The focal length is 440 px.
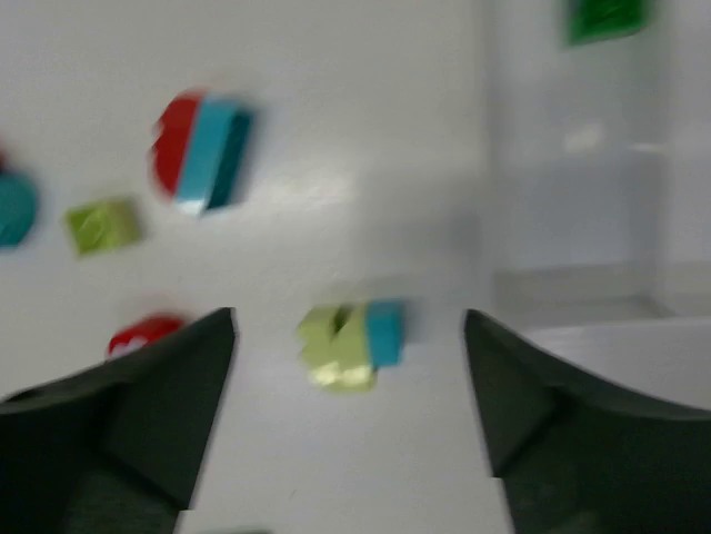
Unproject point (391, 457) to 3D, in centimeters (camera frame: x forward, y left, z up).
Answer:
(30.8, -1.9, -13.7)

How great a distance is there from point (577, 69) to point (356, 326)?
0.626ft

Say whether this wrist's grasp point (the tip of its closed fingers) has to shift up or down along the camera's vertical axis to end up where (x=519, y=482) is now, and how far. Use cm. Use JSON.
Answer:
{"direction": "down", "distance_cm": 3.0}

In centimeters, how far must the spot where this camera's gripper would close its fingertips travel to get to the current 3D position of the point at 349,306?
13.8

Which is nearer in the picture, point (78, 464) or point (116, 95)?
point (78, 464)

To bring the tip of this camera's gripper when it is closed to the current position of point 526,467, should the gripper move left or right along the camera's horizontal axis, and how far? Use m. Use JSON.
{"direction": "right", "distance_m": 0.041}

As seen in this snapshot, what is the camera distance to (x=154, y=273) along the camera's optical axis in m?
0.297

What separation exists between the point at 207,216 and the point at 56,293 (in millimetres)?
132

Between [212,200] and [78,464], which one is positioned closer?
[78,464]

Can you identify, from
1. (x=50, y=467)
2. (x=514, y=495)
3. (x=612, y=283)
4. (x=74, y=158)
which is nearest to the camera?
(x=50, y=467)

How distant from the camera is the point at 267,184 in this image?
0.275 m

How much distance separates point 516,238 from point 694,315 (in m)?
0.119

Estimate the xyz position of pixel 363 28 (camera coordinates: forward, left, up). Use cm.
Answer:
(24.8, 0.1, 13.5)

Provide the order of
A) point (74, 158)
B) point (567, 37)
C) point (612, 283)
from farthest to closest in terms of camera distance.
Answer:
point (74, 158)
point (612, 283)
point (567, 37)

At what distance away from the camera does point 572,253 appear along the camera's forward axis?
0.263 metres

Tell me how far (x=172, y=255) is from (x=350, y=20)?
0.186 meters

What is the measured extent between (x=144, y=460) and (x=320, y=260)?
197mm

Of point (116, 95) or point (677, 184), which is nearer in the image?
point (677, 184)

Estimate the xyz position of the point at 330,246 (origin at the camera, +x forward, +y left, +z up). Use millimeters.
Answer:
(279, 22, 11)

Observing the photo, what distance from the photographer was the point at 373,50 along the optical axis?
0.821ft

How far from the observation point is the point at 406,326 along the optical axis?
0.935 ft

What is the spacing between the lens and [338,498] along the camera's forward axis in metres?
0.320

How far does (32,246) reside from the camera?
0.992 ft

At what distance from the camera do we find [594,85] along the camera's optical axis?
241 millimetres

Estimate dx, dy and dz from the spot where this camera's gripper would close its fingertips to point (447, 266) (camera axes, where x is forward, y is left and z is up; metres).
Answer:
(0.124, -0.057, 0.017)

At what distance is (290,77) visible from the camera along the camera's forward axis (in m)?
0.259

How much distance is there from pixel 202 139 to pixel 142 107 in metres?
0.067
